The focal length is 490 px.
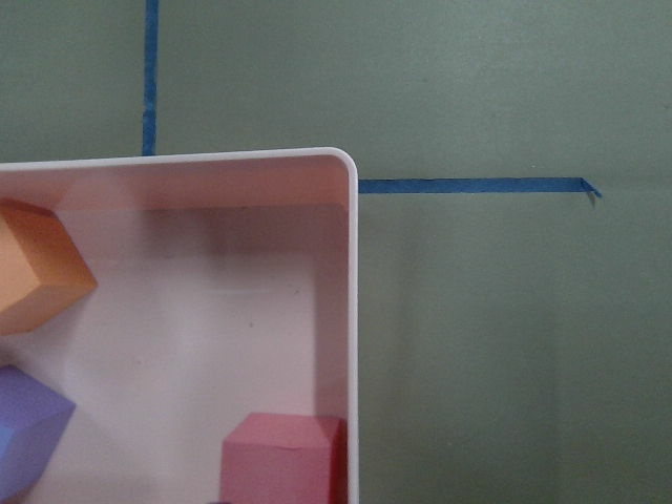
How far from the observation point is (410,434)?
33.2cm

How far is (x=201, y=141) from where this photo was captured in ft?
1.179

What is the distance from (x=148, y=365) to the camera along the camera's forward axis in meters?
0.351

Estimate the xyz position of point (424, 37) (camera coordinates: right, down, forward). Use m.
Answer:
(0.063, -0.153, 0.348)

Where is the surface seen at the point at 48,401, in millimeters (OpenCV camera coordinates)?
(-204, 107, 343)

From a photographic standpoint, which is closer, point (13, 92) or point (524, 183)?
point (524, 183)

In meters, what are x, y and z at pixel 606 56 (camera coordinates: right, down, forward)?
(0.186, -0.134, 0.334)

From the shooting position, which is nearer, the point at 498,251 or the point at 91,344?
the point at 498,251

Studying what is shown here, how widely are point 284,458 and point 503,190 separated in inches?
8.83

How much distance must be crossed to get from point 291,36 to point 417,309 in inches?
8.62

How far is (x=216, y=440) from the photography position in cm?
34.3

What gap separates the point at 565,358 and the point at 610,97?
181mm

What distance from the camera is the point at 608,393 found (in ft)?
1.053

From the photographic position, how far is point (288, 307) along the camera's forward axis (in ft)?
1.128

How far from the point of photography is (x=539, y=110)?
0.337 m

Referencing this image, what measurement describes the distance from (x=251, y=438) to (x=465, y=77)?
280 mm

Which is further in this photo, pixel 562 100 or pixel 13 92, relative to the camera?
pixel 13 92

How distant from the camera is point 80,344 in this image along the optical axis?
0.357 meters

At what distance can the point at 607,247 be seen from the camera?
327mm

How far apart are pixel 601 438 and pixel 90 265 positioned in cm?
37.7

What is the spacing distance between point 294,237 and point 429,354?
0.408ft
